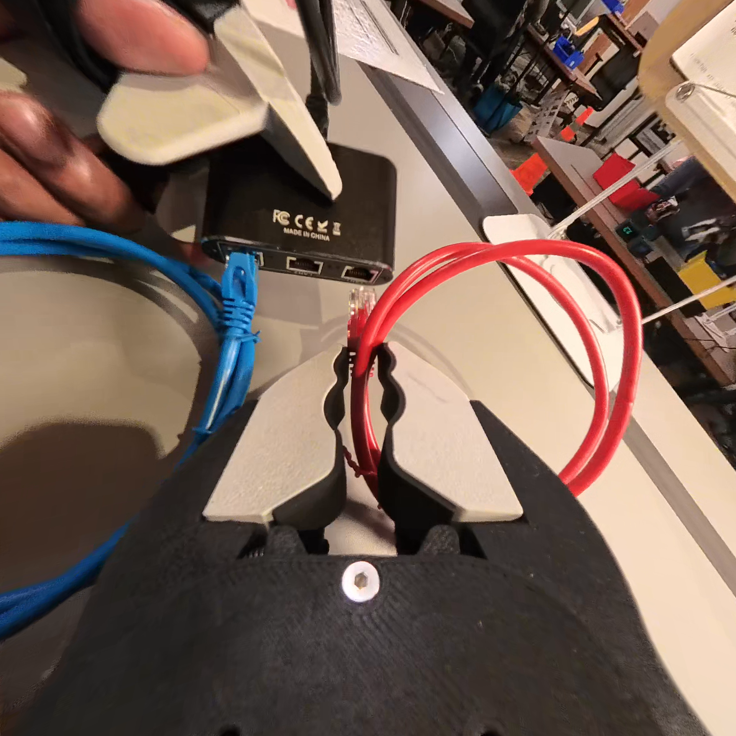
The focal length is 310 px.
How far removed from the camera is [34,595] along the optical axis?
84mm

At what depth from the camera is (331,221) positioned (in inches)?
4.83

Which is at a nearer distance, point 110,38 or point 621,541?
point 110,38

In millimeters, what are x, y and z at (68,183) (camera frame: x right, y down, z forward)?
(-106, -65, 109)

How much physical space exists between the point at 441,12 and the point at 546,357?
248.5 cm

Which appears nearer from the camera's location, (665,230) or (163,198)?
(163,198)

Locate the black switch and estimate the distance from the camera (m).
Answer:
[298, 215], 0.120 m

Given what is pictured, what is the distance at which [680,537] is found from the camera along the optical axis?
271mm

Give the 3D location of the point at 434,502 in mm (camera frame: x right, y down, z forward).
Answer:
(14, 29, 66)

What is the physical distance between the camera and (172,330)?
149mm

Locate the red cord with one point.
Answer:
(498,255)

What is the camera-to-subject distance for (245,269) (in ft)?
0.399

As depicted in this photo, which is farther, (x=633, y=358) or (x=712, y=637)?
(x=712, y=637)

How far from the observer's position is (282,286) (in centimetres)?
19.0

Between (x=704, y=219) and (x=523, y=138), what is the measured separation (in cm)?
325.7

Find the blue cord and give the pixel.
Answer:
(239, 286)

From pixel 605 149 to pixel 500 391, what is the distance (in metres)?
6.483

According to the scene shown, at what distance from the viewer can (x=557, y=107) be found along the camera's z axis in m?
3.090

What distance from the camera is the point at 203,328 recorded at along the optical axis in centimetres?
15.6

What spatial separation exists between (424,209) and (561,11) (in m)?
3.895
